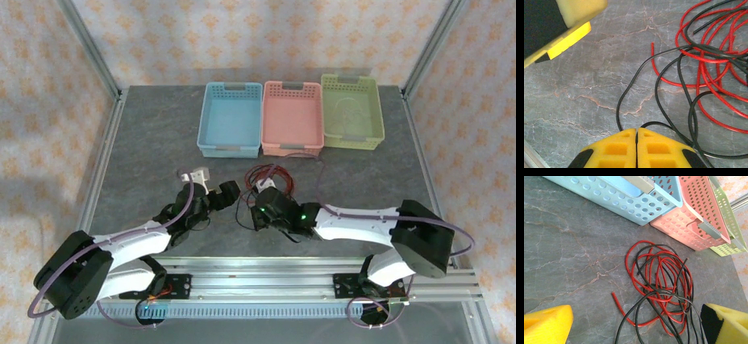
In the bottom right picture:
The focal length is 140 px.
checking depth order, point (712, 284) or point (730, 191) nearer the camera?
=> Point (712, 284).
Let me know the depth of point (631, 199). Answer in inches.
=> 7.6 inches.
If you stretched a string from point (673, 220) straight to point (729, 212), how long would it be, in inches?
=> 17.5 inches.
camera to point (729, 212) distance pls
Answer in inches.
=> 21.8 inches.
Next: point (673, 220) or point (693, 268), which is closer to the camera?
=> Point (673, 220).
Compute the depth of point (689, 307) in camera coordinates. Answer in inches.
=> 10.0 inches.
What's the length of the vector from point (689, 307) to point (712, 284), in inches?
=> 7.3 inches.
